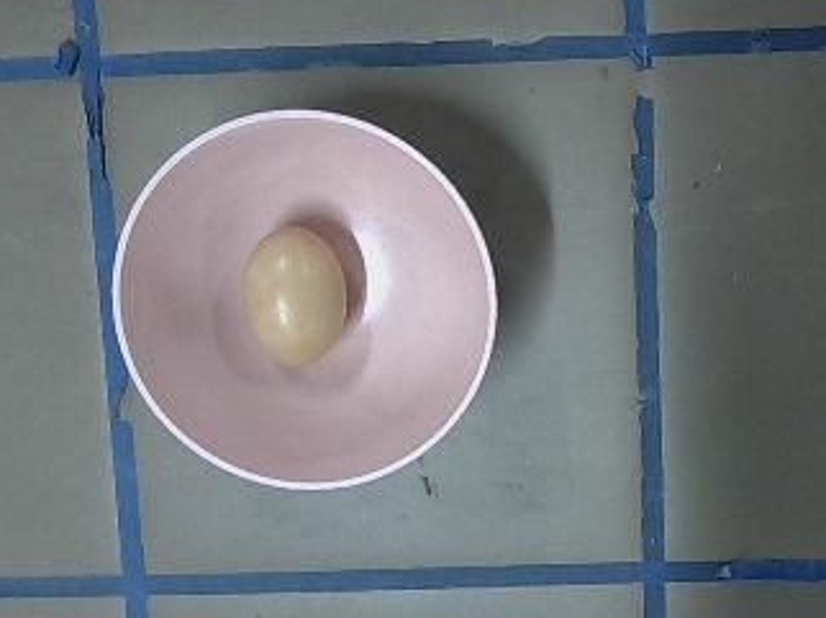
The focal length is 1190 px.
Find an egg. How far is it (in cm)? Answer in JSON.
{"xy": [293, 275], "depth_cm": 48.7}
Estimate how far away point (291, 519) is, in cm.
54.0
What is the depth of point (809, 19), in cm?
50.4
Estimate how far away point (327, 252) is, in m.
0.495
